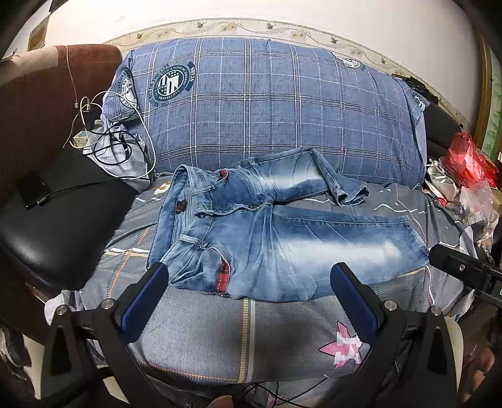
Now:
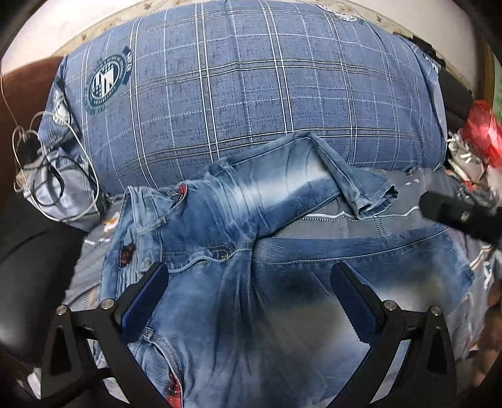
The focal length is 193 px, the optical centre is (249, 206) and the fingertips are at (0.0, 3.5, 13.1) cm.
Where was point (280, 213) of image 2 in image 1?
[288, 192]
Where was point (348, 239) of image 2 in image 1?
[329, 212]
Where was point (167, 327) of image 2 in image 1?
[218, 239]
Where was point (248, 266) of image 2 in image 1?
[270, 211]
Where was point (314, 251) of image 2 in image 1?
[308, 214]
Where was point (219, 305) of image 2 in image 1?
[252, 230]
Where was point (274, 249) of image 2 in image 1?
[283, 210]
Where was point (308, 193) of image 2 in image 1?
[306, 185]
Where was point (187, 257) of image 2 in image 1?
[230, 207]
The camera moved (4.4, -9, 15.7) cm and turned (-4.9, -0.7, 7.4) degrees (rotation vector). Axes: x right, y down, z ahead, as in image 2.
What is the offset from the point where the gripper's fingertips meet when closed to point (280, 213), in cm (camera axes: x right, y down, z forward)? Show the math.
In image 1: (288, 192)
Lens distortion: small
Corrected for the turn = (288, 192) rotated by (4.9, 0.7, -7.4) degrees = (288, 170)
Parallax in y = 170 - 213 = -43 px
Pixels from centre = 170 - 206 = -36 px
Depth = (focal length * move down - pixels from centre * move ahead) / parallax = (193 * (-9) - (-36) * 15.7) / (-43) = (-1737 - (-565.2)) / (-43) = -1171.8 / (-43) = 27.3 cm
Right of the camera = (x - centre x) * depth / focal length = (280 - 249) * 27.3 / 193 = 4.4 cm
Down from the camera = (y - centre y) * depth / focal length = (213 - 206) * 27.3 / 193 = 1.0 cm
Offset = (right, down, depth) - fingertips = (4.4, 1.0, 27.3) - (0.0, 3.5, 13.1) = (4.4, -2.5, 14.2) cm
Between the fingers? no
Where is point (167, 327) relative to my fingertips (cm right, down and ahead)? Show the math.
In image 1: (218, 239)
Lens distortion: too large to triangulate
Estimated depth: about 15.6 cm
Right of the camera: about -8.4 cm
Down from the camera: about 12.3 cm
Offset = (right, down, depth) - fingertips = (-8.4, 12.3, 15.6) - (0.0, 3.5, 13.1) = (-8.4, 8.8, 2.5) cm
Between the fingers? no
